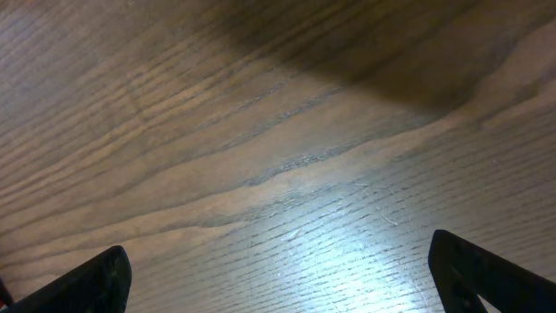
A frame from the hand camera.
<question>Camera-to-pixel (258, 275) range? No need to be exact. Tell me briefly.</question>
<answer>I'd estimate 191 millimetres.</answer>
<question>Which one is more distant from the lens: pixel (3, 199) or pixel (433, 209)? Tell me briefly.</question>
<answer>Pixel (3, 199), it's more distant.</answer>
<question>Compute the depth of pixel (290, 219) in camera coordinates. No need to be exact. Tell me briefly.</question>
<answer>It's roughly 178 millimetres from the lens.</answer>
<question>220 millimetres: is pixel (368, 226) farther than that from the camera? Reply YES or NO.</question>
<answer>NO</answer>
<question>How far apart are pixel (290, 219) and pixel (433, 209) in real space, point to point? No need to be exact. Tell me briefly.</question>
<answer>About 79 millimetres.</answer>
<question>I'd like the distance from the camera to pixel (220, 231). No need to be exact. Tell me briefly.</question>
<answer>Approximately 189 millimetres.</answer>
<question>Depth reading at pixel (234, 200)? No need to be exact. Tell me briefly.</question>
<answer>It's about 182 millimetres away.</answer>
